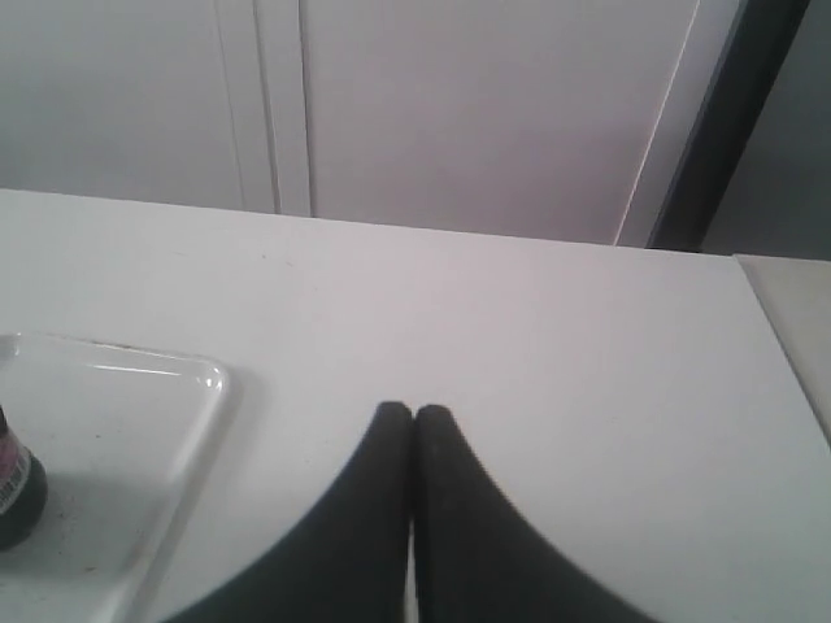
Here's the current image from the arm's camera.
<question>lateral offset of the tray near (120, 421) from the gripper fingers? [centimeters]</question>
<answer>19.9 centimeters left</answer>
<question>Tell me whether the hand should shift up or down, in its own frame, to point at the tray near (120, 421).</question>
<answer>down</answer>
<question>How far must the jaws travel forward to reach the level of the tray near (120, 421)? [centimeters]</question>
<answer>28.5 centimeters</answer>
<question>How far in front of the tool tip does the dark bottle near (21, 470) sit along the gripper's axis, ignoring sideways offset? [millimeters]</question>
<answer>200 millimeters</answer>
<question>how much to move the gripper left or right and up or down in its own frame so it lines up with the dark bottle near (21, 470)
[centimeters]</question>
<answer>21.5 centimeters left / 14.9 centimeters down</answer>
